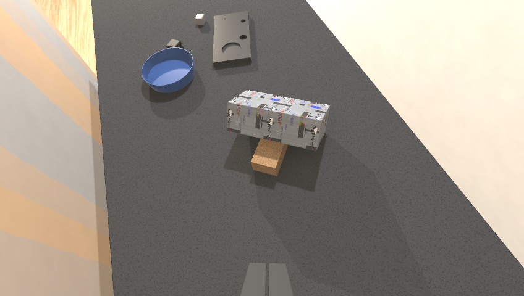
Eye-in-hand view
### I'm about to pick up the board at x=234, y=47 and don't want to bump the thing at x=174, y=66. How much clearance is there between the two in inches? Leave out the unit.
1.5

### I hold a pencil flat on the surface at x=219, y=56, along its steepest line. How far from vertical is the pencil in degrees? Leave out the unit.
89

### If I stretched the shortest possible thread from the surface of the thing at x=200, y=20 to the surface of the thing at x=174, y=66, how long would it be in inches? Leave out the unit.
4.4

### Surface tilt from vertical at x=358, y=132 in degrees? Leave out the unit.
90

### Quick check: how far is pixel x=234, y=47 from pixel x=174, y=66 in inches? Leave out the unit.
5.4

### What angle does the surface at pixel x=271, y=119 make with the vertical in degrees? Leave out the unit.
33

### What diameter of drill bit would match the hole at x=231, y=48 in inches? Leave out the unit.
1.6

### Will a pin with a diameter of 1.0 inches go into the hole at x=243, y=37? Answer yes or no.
no

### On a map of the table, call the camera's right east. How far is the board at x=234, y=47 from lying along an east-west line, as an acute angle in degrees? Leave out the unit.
86

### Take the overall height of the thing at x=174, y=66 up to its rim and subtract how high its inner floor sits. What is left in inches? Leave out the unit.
0.8

